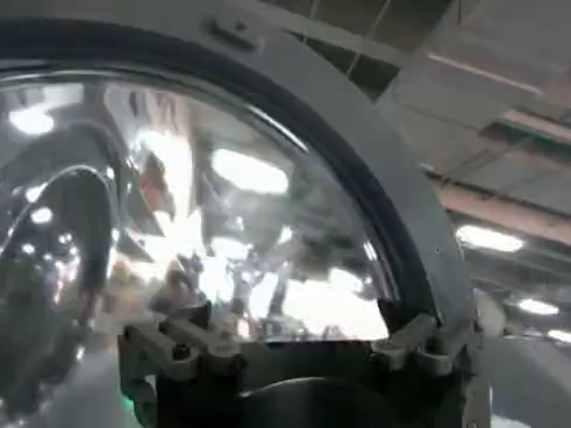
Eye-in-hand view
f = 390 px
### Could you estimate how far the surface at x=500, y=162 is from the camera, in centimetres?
Depth: 614.0 cm.

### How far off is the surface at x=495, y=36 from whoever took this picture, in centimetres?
Around 321.6 cm.

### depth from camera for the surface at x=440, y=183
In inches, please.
Roughly 289.8 in.

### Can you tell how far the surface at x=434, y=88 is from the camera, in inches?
Estimated at 157.5 in.

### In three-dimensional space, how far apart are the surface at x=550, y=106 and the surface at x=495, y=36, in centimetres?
247.5 cm or so.

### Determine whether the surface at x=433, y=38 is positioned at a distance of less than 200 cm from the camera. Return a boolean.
False

